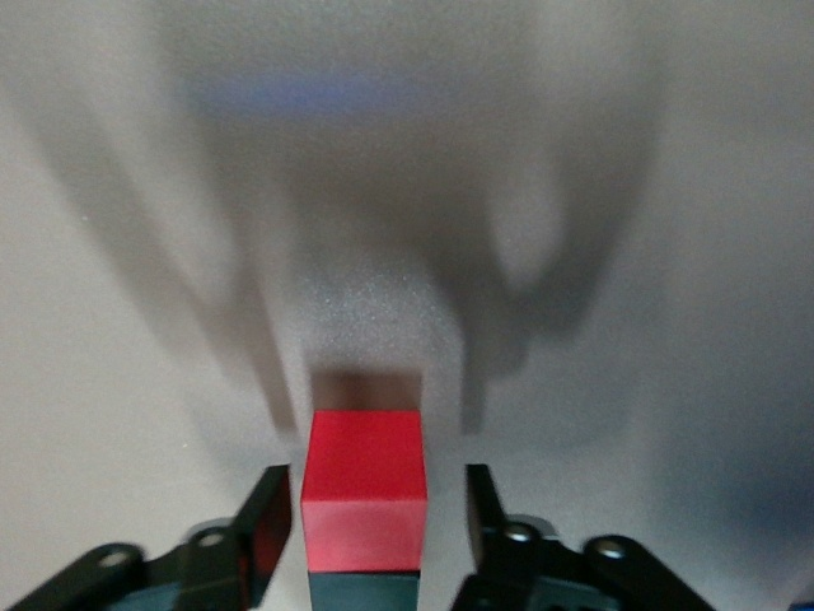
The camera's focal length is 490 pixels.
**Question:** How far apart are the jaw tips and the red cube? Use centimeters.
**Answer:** 3.3 centimetres

